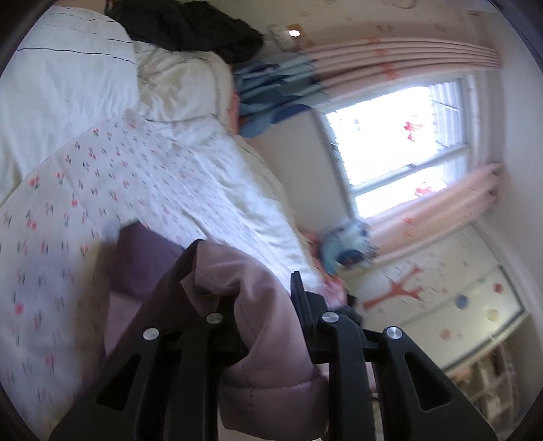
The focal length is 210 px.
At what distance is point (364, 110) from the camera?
1.145m

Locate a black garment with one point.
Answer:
[190,26]

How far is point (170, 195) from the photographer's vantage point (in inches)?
14.62

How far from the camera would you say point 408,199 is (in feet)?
4.566

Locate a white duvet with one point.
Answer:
[68, 78]

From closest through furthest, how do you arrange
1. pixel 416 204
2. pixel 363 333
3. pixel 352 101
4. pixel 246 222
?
1. pixel 363 333
2. pixel 246 222
3. pixel 352 101
4. pixel 416 204

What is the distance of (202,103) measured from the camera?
58.0 cm

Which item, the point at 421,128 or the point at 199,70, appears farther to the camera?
the point at 421,128

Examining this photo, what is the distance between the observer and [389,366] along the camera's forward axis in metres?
0.052

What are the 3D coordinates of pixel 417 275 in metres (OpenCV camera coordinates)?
(1.381, 0.451, 1.585)

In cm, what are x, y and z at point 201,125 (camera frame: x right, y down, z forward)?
(-23.5, -34.1, 61.6)

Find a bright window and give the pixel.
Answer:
(400, 142)

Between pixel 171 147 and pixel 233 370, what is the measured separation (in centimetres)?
52.6

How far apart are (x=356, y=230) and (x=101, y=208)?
57.91 inches

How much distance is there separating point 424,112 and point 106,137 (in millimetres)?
1819

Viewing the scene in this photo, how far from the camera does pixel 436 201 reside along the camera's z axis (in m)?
1.277

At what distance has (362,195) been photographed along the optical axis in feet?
4.975

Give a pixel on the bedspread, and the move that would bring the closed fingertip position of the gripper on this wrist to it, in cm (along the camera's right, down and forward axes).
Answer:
(101, 189), offset (-24.0, -8.8, 9.1)

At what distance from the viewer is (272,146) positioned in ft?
3.616

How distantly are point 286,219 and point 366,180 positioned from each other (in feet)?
2.682
